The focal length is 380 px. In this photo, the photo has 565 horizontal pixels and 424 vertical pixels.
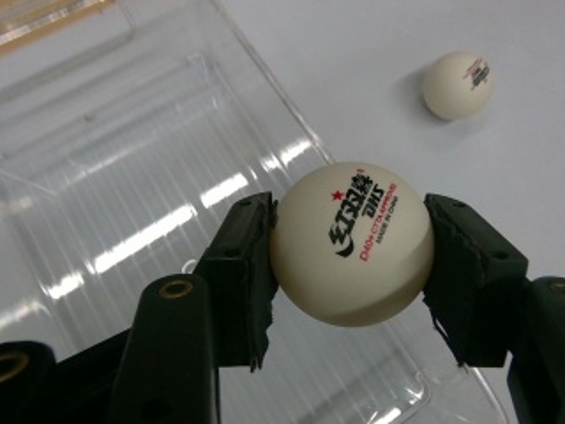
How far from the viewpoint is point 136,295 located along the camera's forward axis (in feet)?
0.719

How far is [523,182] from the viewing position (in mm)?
230

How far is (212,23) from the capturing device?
0.258 m

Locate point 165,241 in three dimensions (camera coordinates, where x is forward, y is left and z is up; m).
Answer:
(0.226, 0.067, -0.017)

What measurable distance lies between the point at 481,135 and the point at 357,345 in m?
0.153

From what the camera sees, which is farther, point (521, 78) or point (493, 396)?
point (521, 78)

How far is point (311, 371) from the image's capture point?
20.7cm

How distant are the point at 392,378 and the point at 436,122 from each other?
158 mm

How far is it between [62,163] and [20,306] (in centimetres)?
8.3

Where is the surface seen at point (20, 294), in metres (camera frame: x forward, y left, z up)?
(0.221, 0.143, -0.045)

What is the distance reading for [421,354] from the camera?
208 mm

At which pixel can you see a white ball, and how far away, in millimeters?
(350, 242), 74 millimeters

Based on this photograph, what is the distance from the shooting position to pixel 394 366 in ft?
0.677

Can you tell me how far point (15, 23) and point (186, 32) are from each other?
0.357 ft

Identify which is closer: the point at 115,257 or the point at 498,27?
the point at 115,257

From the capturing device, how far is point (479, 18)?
257mm

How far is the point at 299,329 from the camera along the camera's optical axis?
8.34 inches
